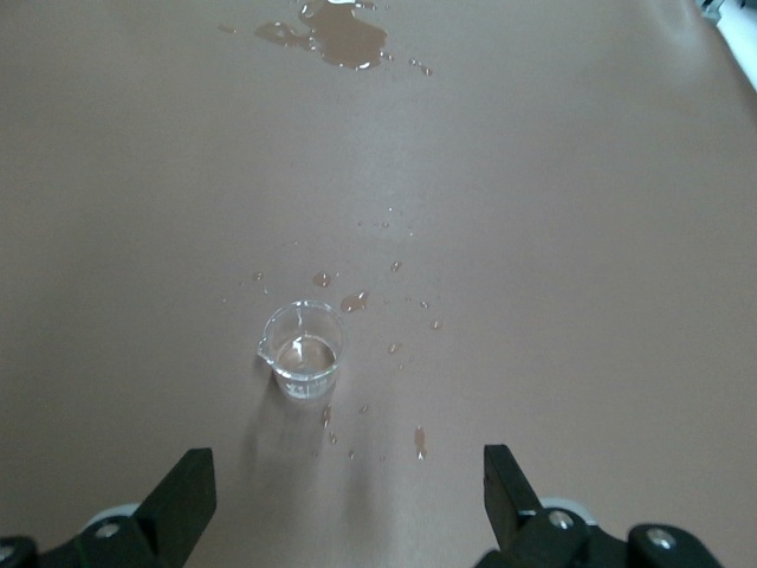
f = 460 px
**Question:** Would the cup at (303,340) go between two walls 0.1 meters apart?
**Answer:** yes

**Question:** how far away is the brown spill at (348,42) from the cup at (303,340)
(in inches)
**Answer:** 13.5

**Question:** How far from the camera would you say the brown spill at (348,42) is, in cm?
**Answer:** 49.1

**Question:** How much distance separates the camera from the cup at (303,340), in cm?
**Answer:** 33.1

